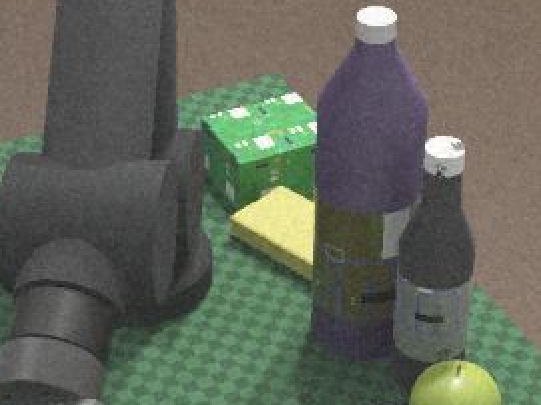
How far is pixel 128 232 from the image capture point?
1.105 metres

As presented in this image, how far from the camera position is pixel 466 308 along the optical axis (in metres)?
1.276

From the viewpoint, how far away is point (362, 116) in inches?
47.89

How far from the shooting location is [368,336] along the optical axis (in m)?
1.337

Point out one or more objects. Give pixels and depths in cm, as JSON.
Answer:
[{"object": "bottle", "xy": [364, 188], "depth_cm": 124.8}]

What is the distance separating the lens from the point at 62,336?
1.072m

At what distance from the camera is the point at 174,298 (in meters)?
1.378

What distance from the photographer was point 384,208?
4.134 ft

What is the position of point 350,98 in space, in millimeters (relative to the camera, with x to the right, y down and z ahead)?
(61, -80, 1219)

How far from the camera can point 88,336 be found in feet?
3.549

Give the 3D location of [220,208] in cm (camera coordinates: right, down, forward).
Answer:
(-4.9, 0.6, 153.2)

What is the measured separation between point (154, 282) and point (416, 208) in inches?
9.44
